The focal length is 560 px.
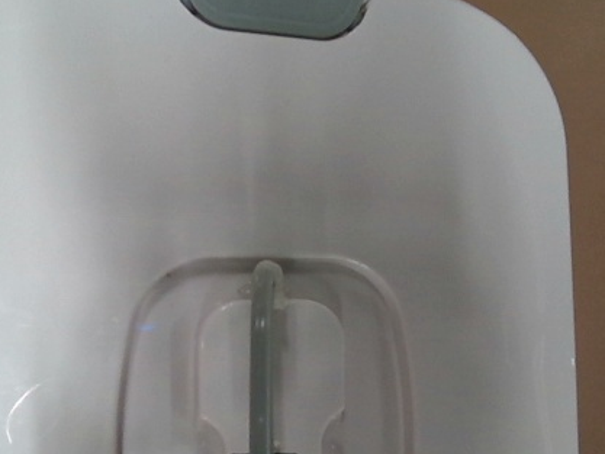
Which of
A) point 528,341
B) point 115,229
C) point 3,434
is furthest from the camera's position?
point 528,341

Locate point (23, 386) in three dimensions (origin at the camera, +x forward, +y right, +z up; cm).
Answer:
(18.0, -9.2, -5.3)

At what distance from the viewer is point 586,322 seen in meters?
0.40

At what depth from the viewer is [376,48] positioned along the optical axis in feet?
0.75

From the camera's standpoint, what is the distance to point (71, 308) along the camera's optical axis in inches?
7.50

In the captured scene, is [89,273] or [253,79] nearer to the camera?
[89,273]

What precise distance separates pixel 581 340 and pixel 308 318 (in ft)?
0.89

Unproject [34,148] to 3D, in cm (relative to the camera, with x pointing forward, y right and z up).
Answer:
(19.8, -9.4, 2.7)

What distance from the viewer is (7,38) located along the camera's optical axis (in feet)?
0.66

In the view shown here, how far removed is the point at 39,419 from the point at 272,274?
0.297 feet

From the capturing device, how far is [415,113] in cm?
22.9

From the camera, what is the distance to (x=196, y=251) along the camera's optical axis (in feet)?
0.67

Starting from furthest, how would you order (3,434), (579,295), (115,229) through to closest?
(579,295) > (115,229) > (3,434)

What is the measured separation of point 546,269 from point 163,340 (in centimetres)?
15.2

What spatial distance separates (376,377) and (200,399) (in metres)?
0.07

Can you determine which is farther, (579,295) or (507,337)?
(579,295)

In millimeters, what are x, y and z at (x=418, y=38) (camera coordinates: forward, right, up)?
(232, 46, 75)

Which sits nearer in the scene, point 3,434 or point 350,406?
point 3,434

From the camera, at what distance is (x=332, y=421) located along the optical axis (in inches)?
8.04

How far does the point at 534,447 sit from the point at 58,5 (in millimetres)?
245

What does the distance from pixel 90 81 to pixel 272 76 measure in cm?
6.7

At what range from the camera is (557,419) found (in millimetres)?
216

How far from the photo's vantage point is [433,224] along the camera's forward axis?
22.5cm
